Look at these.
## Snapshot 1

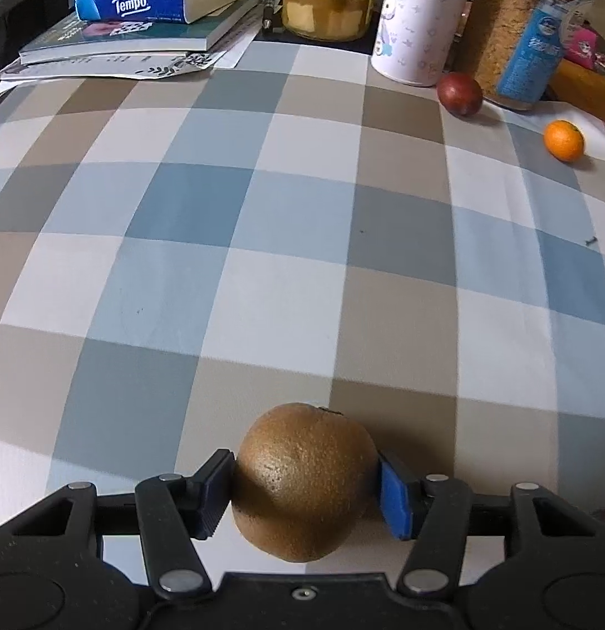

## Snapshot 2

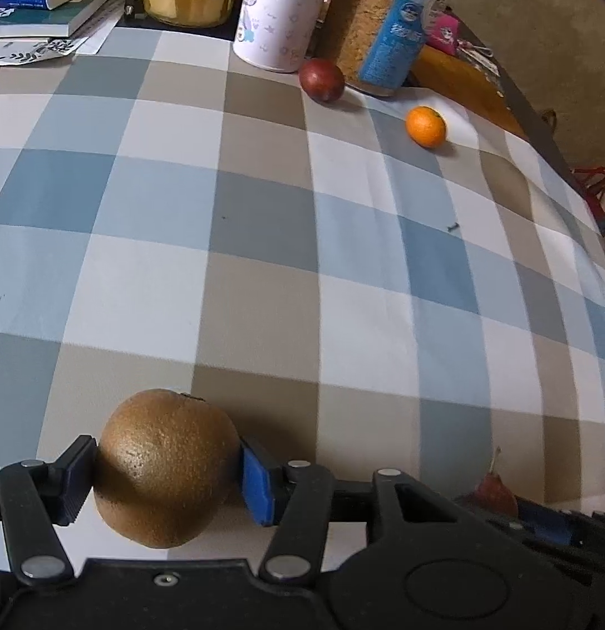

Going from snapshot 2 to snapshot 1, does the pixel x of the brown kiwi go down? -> No.
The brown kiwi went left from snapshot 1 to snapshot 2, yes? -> Yes.
